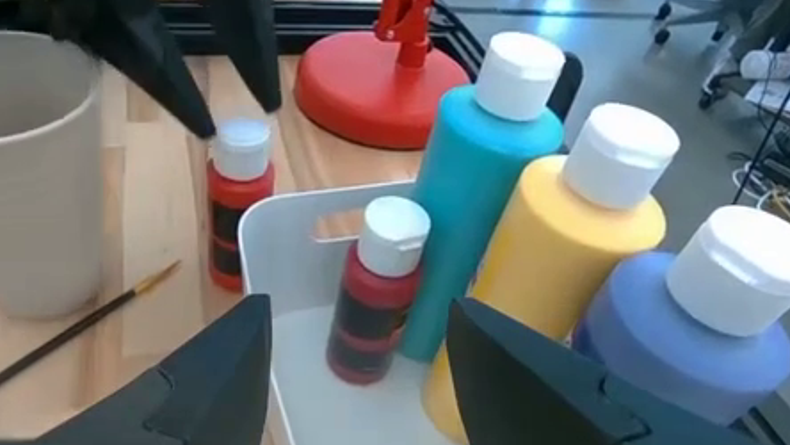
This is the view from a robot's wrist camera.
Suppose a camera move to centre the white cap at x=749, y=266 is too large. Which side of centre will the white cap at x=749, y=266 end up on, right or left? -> left
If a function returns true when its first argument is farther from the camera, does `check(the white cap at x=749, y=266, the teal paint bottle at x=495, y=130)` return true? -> no
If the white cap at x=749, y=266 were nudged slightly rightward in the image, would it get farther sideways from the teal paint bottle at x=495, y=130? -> yes
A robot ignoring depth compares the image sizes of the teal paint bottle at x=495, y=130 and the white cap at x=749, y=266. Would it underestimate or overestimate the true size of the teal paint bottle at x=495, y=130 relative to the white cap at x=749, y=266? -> underestimate
